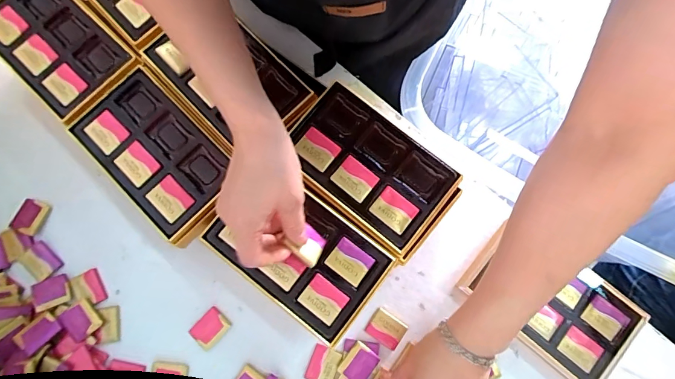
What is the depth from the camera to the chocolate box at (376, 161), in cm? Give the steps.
Edges: (302, 118), (436, 224)
Real size across the view ~ 17.0 cm
Apparent size = sqrt((436 - 302)**2 + (224 - 118)**2) = 171 px
Focal length ~ 400 px
Depth = focal length * real size / apparent size = 400 * 17.0 / 171 = 39.8 cm
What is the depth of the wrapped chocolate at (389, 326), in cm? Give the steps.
Edges: (370, 317), (401, 339)
Real size across the view ~ 4.3 cm
Apparent size = sqrt((401 - 370)**2 + (339 - 317)**2) = 38 px
Depth = focal length * real size / apparent size = 400 * 4.3 / 38 = 45.3 cm
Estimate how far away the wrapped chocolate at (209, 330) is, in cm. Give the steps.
Edges: (224, 314), (196, 342)
Real size across the view ~ 4.4 cm
Apparent size = sqrt((224 - 196)**2 + (342 - 314)**2) = 40 px
Depth = focal length * real size / apparent size = 400 * 4.4 / 40 = 44.0 cm
